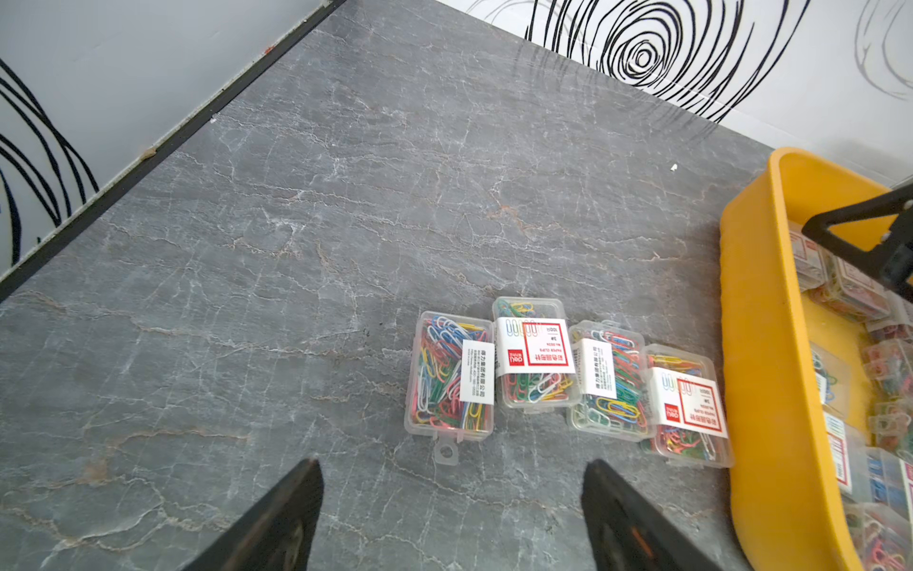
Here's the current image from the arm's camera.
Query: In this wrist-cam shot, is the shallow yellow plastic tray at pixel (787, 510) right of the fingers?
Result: yes
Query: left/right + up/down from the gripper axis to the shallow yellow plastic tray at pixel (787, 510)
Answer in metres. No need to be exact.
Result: 0.18 to the right, 0.09 down
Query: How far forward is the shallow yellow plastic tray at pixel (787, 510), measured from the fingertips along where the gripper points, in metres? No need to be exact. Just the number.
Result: 0.04
